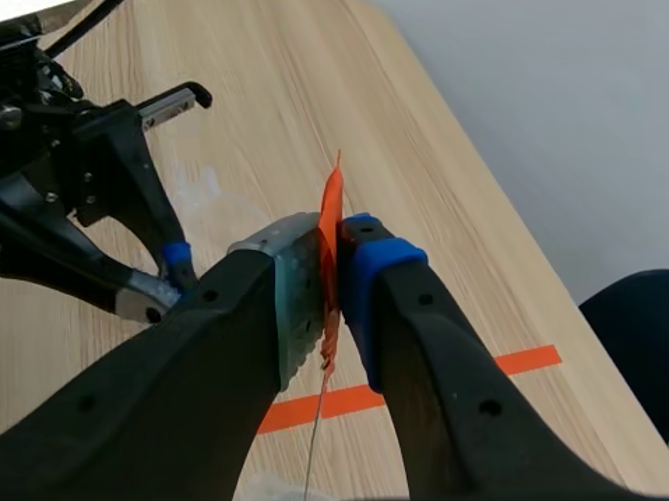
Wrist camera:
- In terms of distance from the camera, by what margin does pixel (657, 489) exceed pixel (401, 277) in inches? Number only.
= 14.5
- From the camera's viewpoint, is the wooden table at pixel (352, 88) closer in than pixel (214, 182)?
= No
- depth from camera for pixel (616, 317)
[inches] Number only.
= 23.6
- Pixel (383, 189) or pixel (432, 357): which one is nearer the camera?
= pixel (432, 357)
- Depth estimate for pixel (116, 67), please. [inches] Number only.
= 24.0
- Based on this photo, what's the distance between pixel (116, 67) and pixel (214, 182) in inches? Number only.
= 7.5
